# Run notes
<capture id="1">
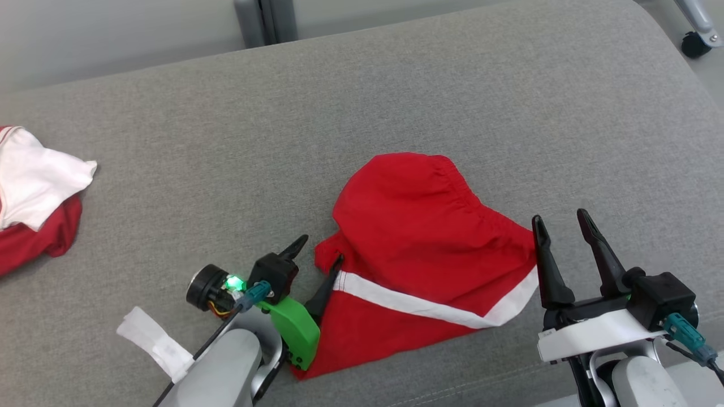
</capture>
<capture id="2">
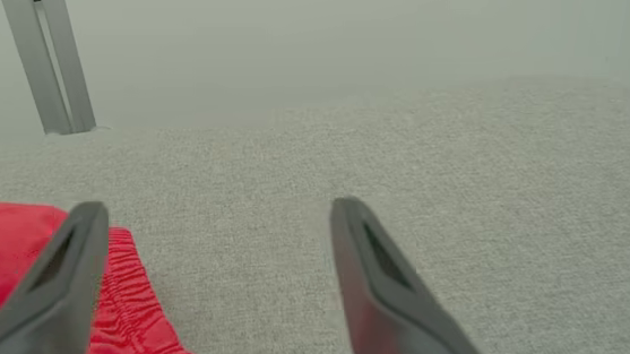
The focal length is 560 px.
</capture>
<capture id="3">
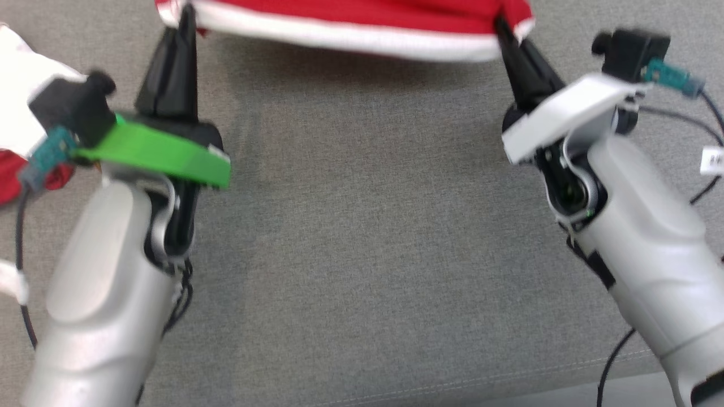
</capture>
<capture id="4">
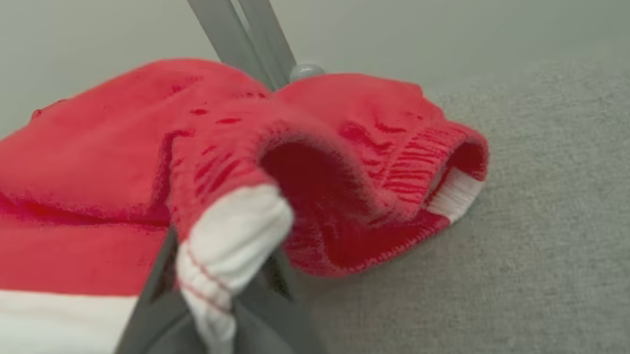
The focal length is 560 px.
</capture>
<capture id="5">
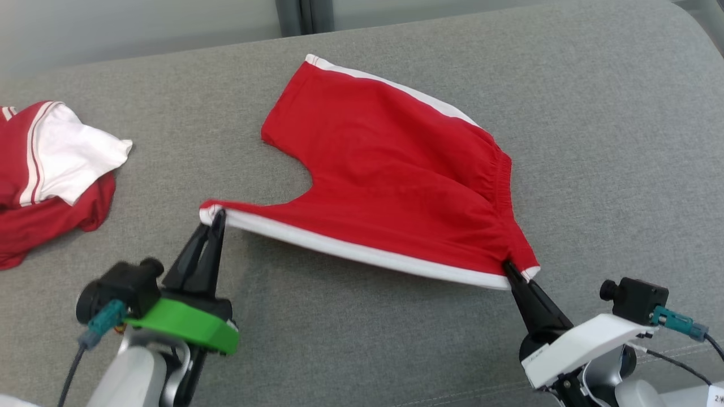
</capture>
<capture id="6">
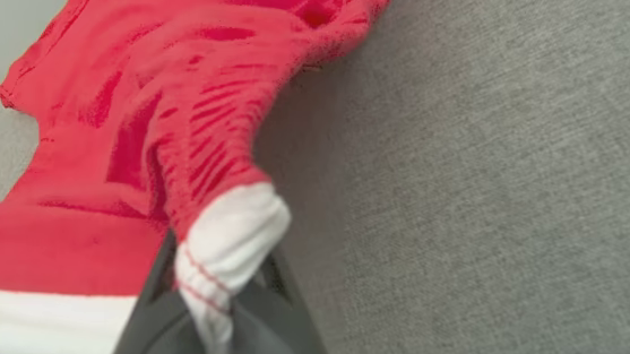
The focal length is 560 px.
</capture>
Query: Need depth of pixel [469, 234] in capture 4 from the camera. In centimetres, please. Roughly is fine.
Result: 22
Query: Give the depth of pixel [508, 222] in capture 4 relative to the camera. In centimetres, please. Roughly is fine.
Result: 22
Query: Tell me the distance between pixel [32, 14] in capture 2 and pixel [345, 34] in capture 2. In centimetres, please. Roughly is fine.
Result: 41
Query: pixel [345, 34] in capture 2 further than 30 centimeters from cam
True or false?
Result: true
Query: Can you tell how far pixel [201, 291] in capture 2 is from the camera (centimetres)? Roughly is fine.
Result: 27
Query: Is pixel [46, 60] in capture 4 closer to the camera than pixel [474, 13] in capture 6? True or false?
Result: false
